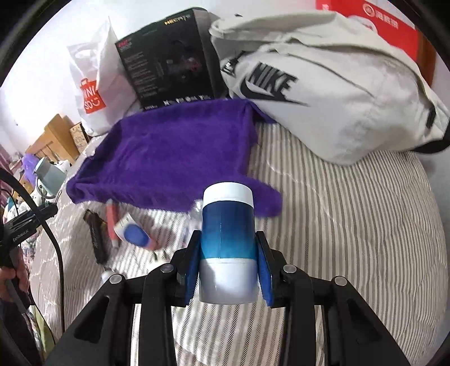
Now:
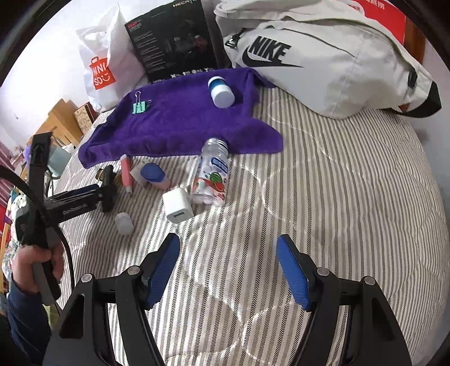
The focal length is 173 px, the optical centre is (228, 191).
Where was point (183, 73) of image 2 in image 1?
[177, 100]
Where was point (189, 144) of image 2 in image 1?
[175, 202]
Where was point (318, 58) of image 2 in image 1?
[330, 96]
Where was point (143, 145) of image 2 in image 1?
[126, 196]
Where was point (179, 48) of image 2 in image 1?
[172, 71]
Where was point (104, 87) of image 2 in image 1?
[94, 112]
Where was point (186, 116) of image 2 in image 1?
[175, 158]
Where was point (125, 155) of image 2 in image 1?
[111, 200]
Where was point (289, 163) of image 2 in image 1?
[287, 229]
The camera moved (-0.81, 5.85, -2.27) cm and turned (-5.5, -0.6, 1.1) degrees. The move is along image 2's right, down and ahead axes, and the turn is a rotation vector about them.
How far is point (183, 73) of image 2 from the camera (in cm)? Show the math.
Same point in image 1: (177, 100)
Lens distortion: too large to triangulate
Estimated depth ≈ 37.3 cm
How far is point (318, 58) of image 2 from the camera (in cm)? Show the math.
Same point in image 1: (330, 96)
Lens distortion: too large to triangulate
Estimated depth ≈ 15.9 cm
